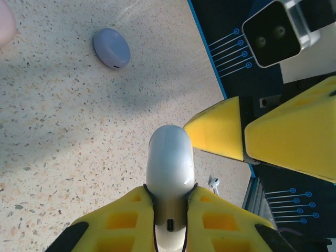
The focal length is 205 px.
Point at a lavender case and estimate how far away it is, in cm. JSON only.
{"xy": [111, 47], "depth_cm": 23.6}
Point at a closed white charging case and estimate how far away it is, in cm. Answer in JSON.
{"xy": [169, 158], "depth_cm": 8.2}
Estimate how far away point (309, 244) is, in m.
0.367
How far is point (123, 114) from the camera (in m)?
0.249
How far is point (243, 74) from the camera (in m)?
0.645
